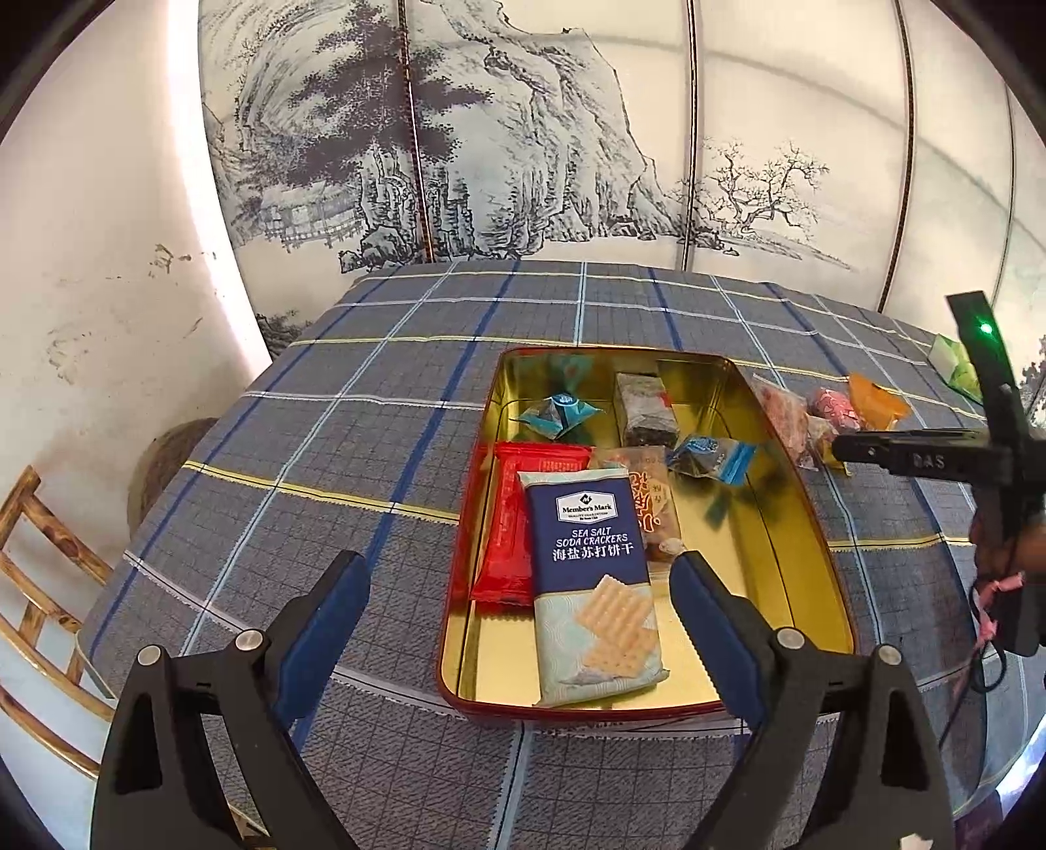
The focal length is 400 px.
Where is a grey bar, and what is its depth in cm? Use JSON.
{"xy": [644, 409], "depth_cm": 26.4}
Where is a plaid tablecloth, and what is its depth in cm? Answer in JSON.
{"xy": [327, 445], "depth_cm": 29.4}
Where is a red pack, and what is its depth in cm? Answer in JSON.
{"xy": [517, 517], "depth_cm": 21.6}
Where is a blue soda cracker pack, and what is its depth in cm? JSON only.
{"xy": [592, 576], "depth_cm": 17.7}
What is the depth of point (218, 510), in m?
0.24
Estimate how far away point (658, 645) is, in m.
0.16
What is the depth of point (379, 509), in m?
0.25
